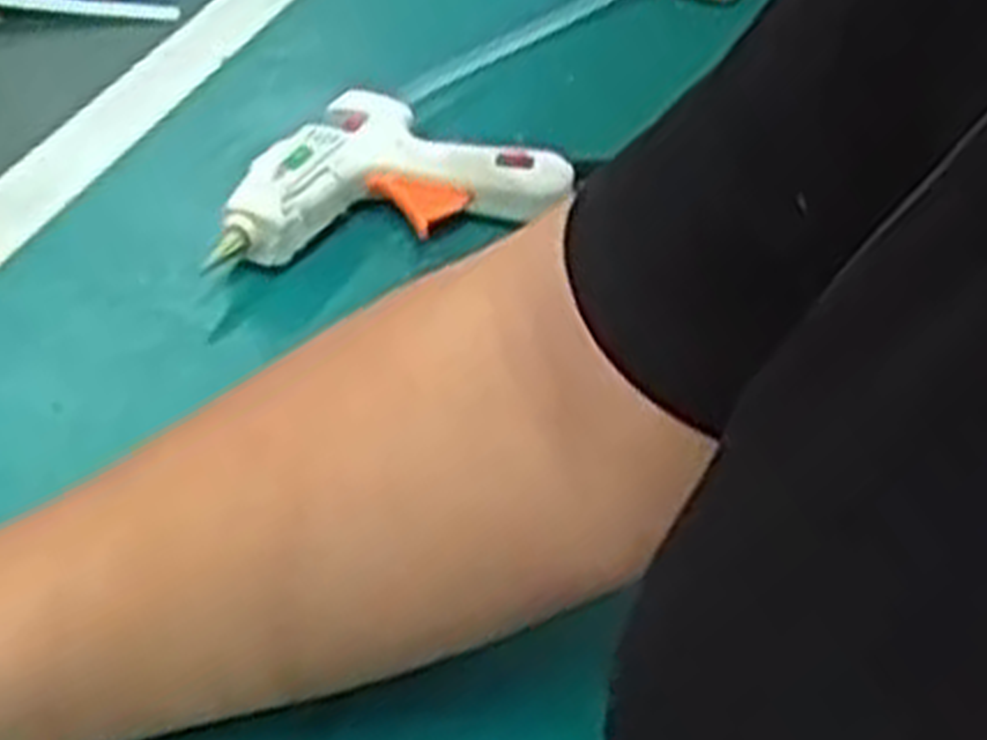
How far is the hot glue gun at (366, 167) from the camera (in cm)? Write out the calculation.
Edge pixels: (219, 235), (575, 169)
Real size ≈ 14.7 cm
Size in the image = √((575 − 219)² + (235 − 169)²) = 362 px
Focal length ≈ 1650 px
Distance = focal length × real size ÷ size in the image = 1650 × 14.7 ÷ 362 = 67.0 cm
